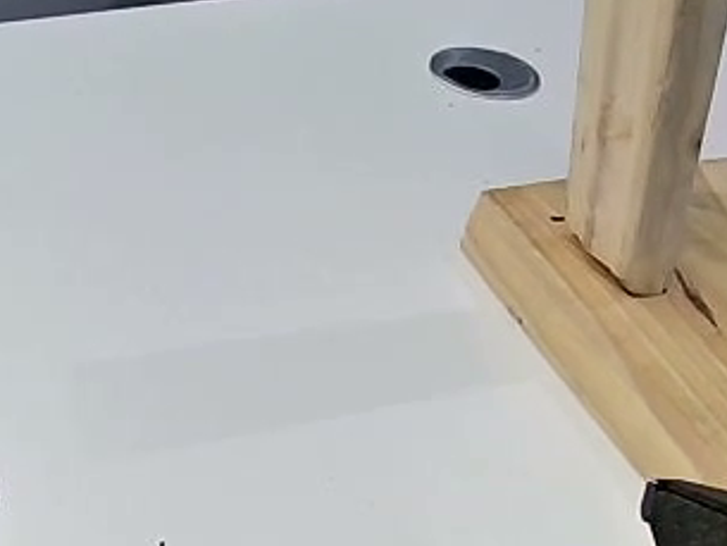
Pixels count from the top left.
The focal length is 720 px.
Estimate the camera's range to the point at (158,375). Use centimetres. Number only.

22.7

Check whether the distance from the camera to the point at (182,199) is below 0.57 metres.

yep

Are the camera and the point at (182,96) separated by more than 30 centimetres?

yep

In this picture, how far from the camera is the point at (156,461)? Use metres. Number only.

0.200

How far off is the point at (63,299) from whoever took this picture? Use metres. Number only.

0.249

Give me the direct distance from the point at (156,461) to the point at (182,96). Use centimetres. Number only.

21.8

